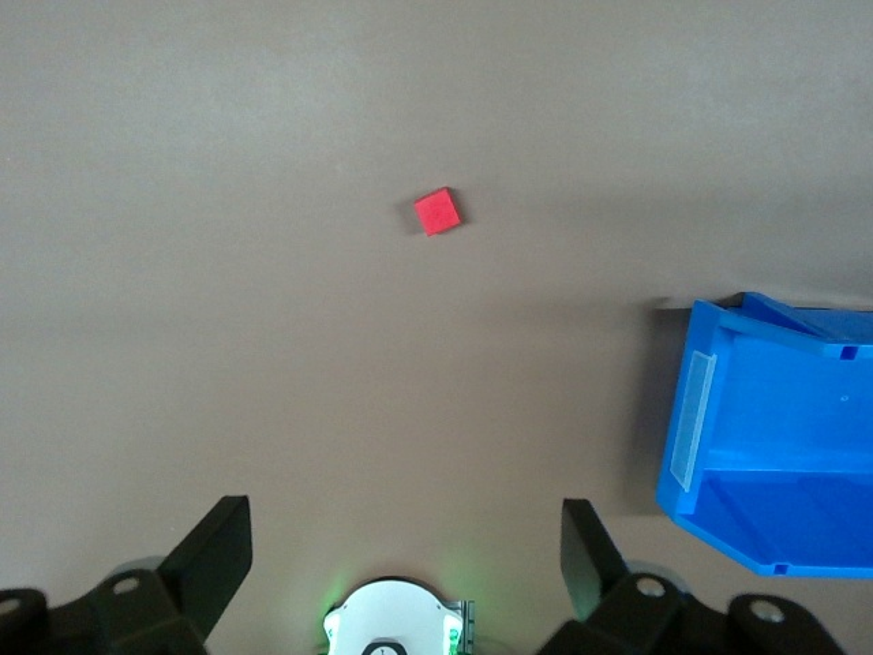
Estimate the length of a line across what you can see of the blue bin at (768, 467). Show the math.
True size: about 26.6 cm
Opposite edges: (765, 296), (765, 573)
Size in pixels = 573 - 296 = 277 px
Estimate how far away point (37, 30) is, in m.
0.487
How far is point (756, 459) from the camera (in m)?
0.616
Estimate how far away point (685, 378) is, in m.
0.544
